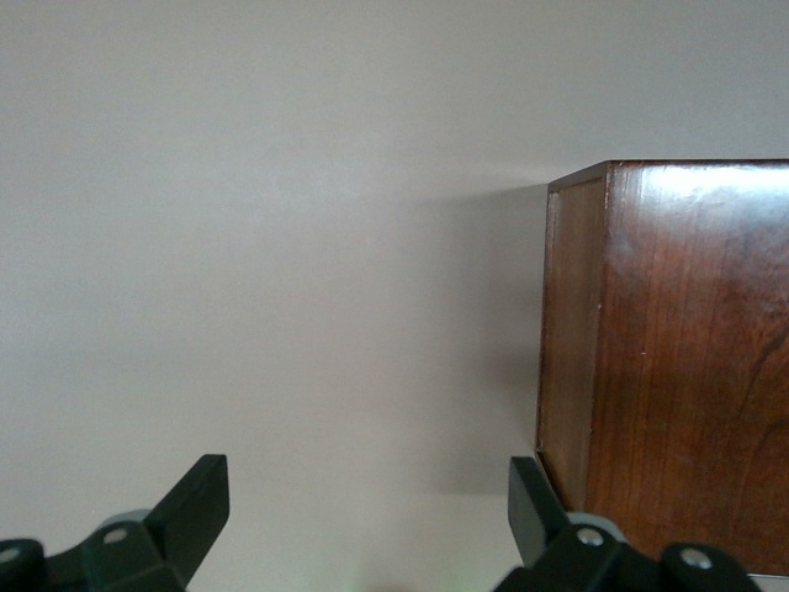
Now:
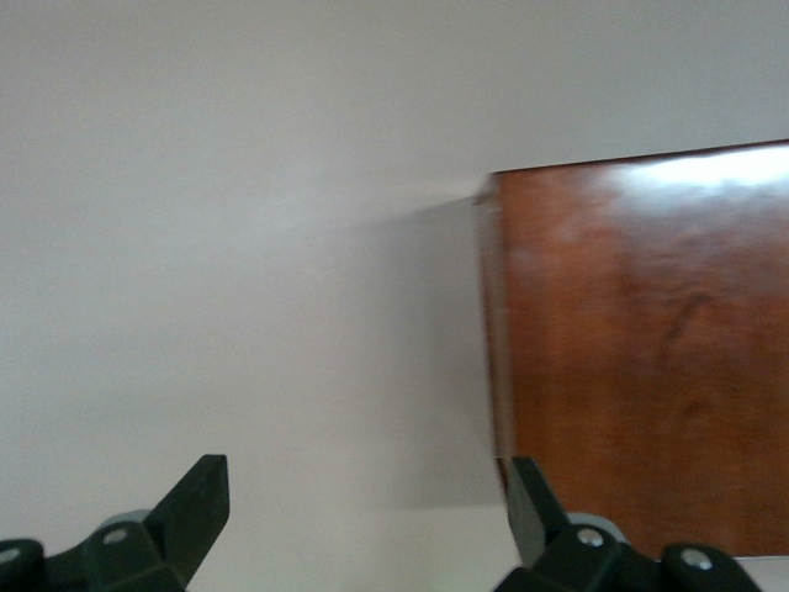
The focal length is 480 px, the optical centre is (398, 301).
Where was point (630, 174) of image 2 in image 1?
[750, 177]
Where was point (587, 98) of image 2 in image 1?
[679, 92]
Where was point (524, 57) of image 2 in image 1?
[619, 43]
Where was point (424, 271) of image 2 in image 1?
[488, 256]
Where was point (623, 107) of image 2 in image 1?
[715, 106]
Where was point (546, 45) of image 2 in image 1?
[644, 32]
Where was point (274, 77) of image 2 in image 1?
[354, 38]
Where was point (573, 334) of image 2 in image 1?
[667, 337]
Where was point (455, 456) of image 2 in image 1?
[496, 446]
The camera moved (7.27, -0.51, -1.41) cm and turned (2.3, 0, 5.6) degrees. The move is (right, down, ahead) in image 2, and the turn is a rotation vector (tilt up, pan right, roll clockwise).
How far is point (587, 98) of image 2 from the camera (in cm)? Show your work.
In image 1: (679, 92)
Lens distortion: small
Without the rotation = (679, 92) rotated by (-2.3, 0, -5.6) degrees = (654, 89)
Parallax in x = 654 - 587 = 67 px
Pixels from centre = 654 - 398 = 256 px
Depth = (focal length * move right - pixels from centre * move ahead) / parallax = (480 * 7.27 - 256 * (-1.41)) / 67 = (3489.6 - (-360.96)) / 67 = 3850.56 / 67 = 57.5 cm
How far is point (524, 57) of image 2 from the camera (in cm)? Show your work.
In image 1: (619, 43)
Lens distortion: small
Without the rotation = (619, 43) rotated by (-2.3, 0, -5.6) degrees = (590, 48)
Parallax in x = 590 - 524 = 66 px
Pixels from centre = 590 - 398 = 192 px
Depth = (focal length * move right - pixels from centre * move ahead) / parallax = (480 * 7.27 - 192 * (-1.41)) / 66 = (3489.6 - (-270.72)) / 66 = 3760.32 / 66 = 57.0 cm
